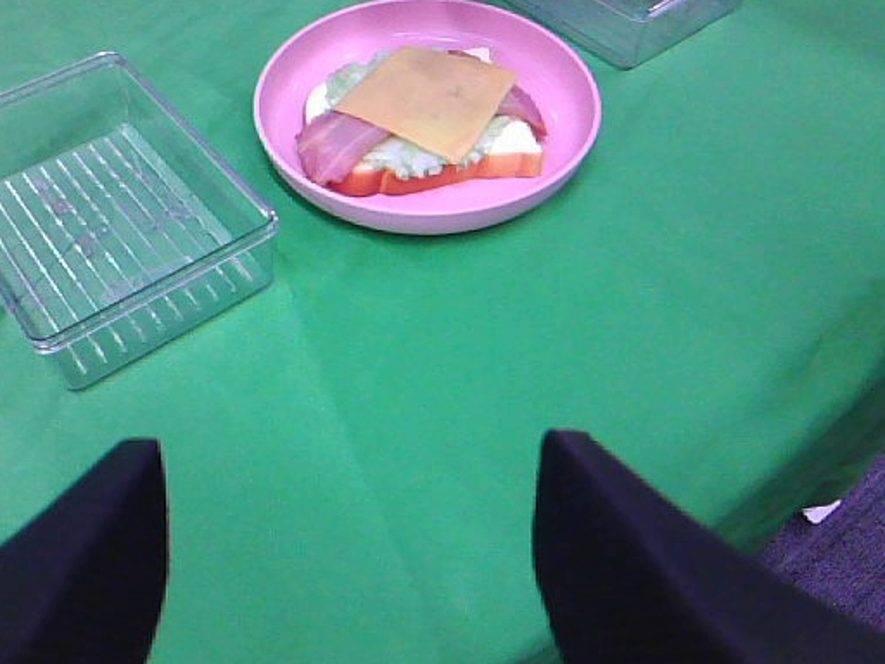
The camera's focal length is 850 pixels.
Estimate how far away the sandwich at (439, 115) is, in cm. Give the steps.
Real size ≈ 14.5 cm
Edges: (297, 134), (532, 103)
Apparent size = √((532 − 297)² + (134 − 103)²) = 237 px
Distance = focal length × real size / apparent size = 850 × 14.5 / 237 = 52.0 cm
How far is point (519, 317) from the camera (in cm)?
45.2
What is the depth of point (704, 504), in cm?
39.3
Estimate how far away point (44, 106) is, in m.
0.52
